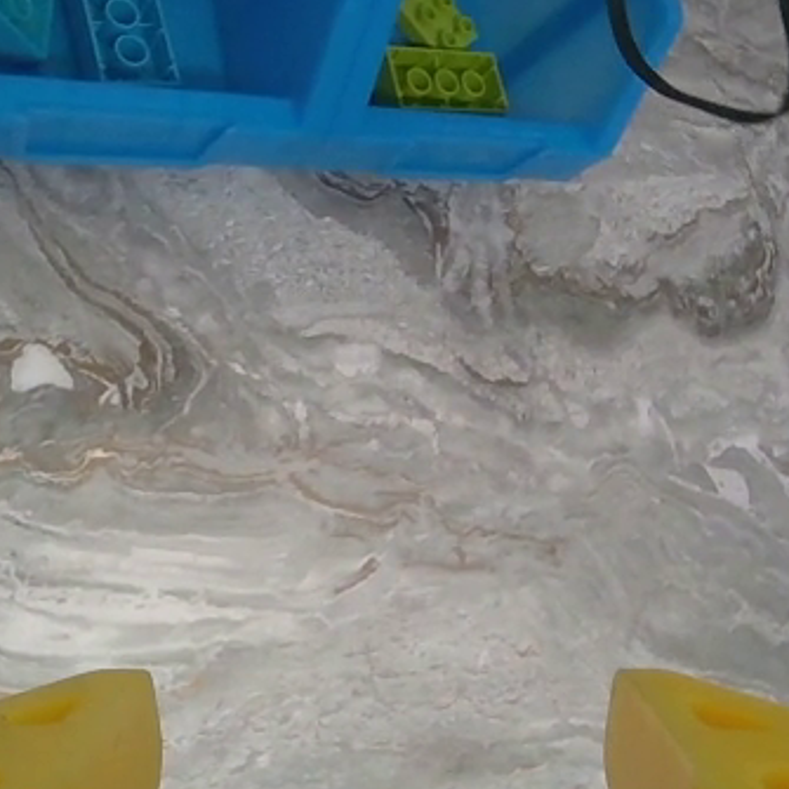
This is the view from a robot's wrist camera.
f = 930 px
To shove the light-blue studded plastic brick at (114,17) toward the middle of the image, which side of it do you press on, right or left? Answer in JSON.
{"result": "left"}
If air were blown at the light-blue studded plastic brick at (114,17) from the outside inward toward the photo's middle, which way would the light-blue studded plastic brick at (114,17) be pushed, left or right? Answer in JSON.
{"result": "right"}
